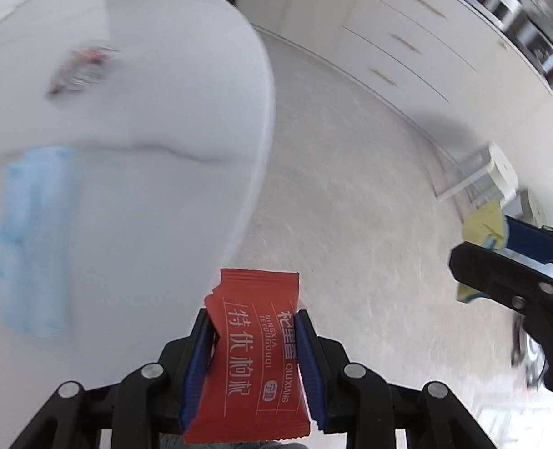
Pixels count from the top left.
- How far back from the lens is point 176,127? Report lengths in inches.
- 10.2 in.
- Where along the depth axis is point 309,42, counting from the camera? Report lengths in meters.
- It's about 1.639 m away.
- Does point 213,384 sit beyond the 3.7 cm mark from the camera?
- Yep
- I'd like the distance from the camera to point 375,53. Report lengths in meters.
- The depth is 1.443 m.
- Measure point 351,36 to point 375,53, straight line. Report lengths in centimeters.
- Approximately 18.2 cm.
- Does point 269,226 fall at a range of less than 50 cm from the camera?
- Nope
